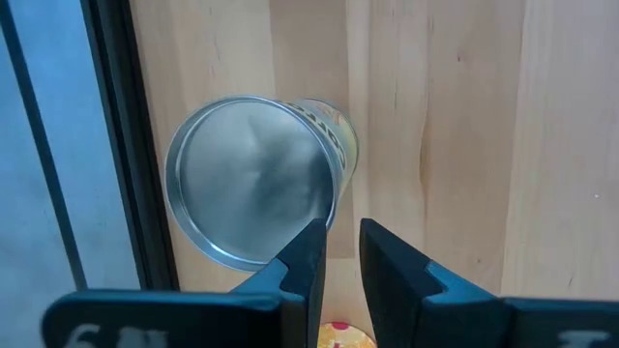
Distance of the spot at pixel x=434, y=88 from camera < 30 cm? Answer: yes
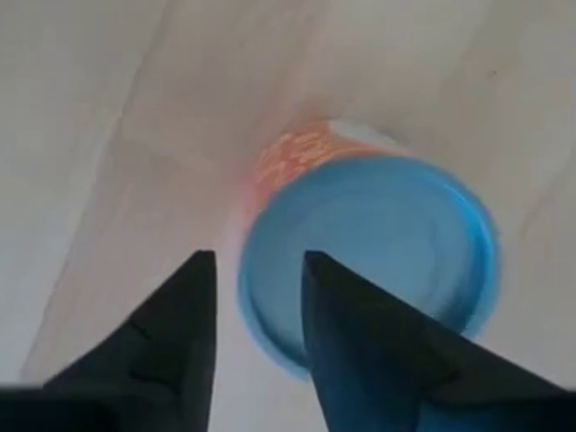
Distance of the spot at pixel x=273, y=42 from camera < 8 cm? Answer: no
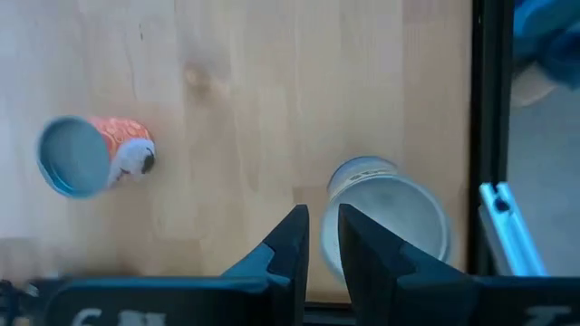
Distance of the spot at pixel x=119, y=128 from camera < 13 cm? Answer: no
